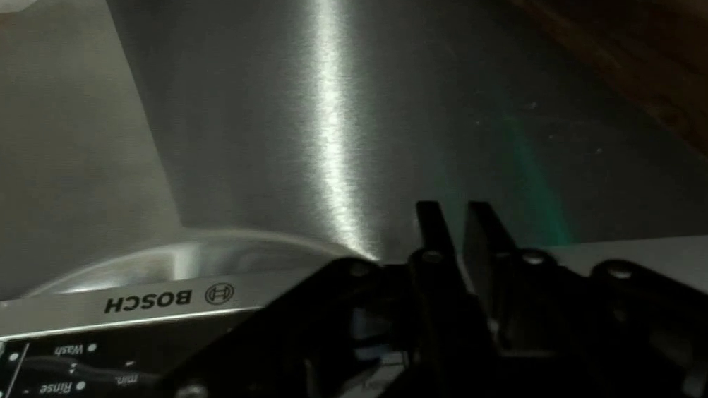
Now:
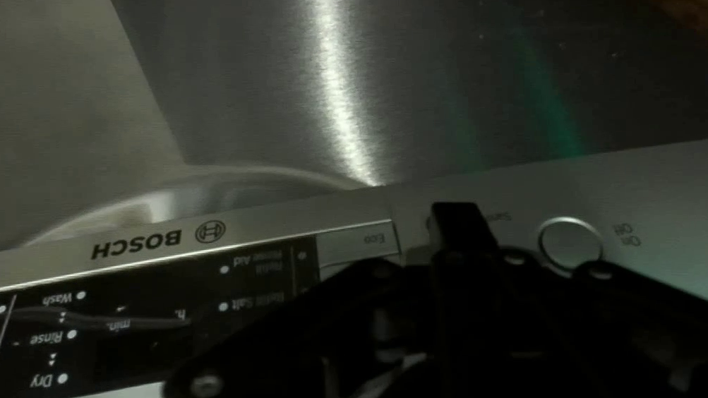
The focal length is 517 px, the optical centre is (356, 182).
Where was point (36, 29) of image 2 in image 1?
[58, 82]
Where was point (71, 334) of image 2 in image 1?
[80, 385]
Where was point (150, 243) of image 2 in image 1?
[161, 301]
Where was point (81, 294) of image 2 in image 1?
[92, 347]
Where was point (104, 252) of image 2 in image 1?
[116, 307]
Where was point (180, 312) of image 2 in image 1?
hidden
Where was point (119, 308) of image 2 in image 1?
[128, 363]
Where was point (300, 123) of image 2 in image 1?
[306, 192]
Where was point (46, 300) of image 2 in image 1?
[58, 350]
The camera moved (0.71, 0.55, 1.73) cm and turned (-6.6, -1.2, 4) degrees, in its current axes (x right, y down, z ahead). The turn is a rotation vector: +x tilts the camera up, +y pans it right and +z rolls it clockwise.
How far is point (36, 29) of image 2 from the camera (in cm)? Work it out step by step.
Match in image 1: (58, 82)
Lens distortion: small
Corrected for the turn = (58, 82) rotated by (6.6, 1.2, -4) degrees = (56, 41)
Shift in x = 56 - 36 = 20 px
Pixels from centre = 56 - 356 = -300 px
Depth = (focal length * move right - pixels from centre * move ahead) / shift = (517 * 0.71 - (-300) * 1.73) / 20 = (367.07 - (-519)) / 20 = 886.07 / 20 = 44.3 cm
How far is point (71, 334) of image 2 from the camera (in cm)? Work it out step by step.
Match in image 1: (80, 385)
Lens distortion: small
Corrected for the turn = (80, 385) rotated by (6.6, 1.2, -4) degrees = (116, 334)
Shift in x = 116 - 71 = 45 px
Pixels from centre = 116 - 356 = -240 px
Depth = (focal length * move right - pixels from centre * move ahead) / shift = (517 * 0.71 - (-240) * 1.73) / 45 = (367.07 - (-415.2)) / 45 = 782.27 / 45 = 17.4 cm
